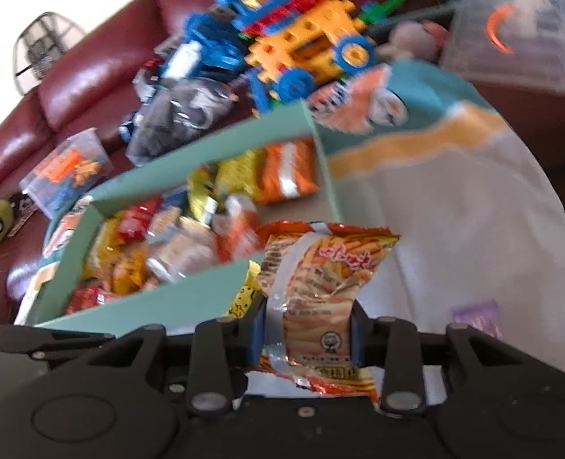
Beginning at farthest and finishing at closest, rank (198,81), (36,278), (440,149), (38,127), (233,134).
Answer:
(38,127) → (198,81) → (36,278) → (233,134) → (440,149)

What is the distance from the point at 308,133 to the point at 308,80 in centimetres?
16.7

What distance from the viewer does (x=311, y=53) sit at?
53.2 centimetres

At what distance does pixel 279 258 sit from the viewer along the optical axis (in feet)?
0.453

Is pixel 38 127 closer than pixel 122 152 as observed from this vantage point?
No

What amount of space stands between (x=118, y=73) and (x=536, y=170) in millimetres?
1254

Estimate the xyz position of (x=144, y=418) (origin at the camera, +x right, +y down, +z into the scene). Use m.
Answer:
(-0.025, 0.034, 0.049)

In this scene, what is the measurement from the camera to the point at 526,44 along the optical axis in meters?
0.460

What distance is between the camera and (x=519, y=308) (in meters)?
0.183

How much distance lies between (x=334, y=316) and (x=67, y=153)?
0.905 metres

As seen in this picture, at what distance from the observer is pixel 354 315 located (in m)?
0.108

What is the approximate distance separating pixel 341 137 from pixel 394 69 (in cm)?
12.3

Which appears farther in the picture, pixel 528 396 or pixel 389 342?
pixel 389 342

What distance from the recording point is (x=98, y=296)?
14.44 inches

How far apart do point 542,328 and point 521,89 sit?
48.0 centimetres

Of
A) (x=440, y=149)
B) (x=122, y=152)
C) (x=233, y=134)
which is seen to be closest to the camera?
(x=440, y=149)

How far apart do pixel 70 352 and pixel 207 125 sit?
637mm

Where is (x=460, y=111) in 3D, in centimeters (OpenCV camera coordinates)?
(19.9, -13.3, 31.8)

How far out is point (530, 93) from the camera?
0.419 m

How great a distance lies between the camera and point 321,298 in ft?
0.394

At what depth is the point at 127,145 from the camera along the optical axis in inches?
40.33

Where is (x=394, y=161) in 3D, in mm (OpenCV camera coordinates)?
(118, -72, 332)
